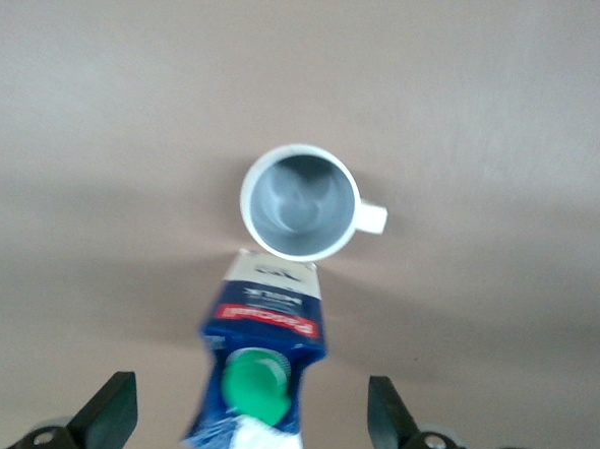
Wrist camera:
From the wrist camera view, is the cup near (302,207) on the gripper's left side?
No
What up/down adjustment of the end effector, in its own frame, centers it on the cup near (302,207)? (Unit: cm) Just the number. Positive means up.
8.2
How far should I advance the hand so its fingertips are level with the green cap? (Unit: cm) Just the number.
4.3
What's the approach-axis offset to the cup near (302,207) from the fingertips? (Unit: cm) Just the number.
21.5
